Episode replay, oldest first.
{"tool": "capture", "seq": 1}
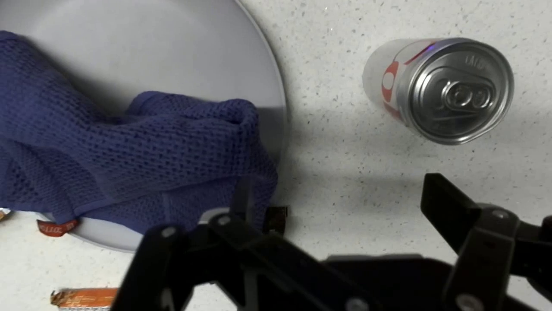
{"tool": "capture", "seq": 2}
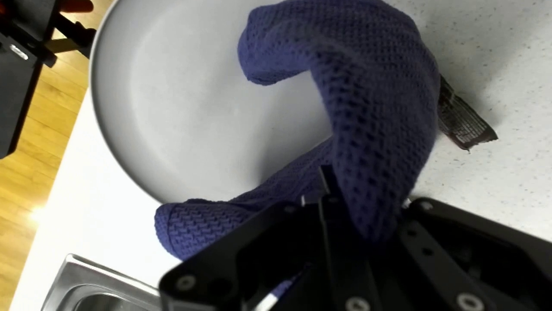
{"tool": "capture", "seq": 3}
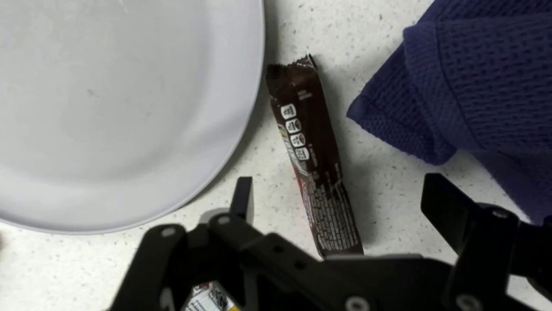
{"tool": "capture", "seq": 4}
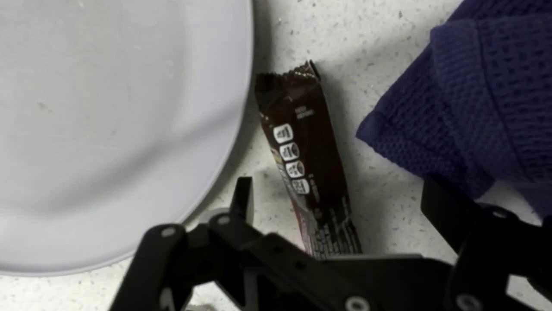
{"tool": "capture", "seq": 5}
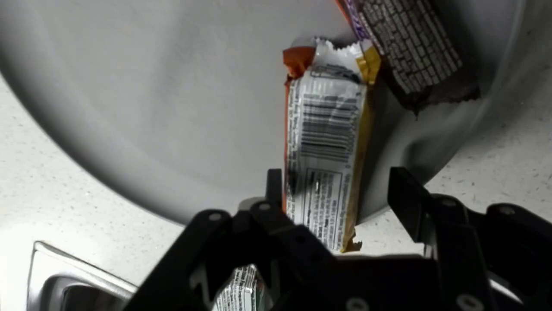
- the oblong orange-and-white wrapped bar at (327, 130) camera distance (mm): 146
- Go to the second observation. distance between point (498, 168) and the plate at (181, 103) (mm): 328
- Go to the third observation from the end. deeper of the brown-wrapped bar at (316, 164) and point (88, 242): point (88, 242)
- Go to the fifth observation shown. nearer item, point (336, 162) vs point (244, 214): point (244, 214)
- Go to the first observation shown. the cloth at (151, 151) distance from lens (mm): 183
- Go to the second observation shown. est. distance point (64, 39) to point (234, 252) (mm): 446
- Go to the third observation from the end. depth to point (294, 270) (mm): 80
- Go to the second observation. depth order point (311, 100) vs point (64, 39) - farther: point (64, 39)
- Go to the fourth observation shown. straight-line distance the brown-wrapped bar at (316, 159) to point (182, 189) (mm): 73
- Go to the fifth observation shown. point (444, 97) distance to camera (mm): 133
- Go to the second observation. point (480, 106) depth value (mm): 299
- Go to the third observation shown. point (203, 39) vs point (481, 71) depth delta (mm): 40
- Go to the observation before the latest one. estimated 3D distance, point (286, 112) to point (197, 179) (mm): 59
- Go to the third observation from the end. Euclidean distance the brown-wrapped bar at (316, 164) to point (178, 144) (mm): 91
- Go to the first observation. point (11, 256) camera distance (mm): 329
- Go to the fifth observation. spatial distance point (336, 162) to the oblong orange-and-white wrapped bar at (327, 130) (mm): 17
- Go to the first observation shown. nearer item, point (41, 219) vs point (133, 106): point (133, 106)
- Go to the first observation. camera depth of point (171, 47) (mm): 254
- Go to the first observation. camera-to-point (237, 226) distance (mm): 109
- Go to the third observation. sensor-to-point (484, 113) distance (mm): 154
